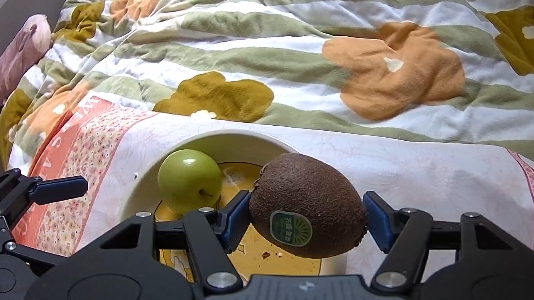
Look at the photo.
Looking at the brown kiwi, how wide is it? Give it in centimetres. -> For the brown kiwi, the width is 5 cm.
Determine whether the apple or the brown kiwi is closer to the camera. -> Between the apple and the brown kiwi, the one that comes first in depth is the brown kiwi.
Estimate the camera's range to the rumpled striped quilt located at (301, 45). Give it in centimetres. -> The distance from the camera to the rumpled striped quilt is 58 cm.
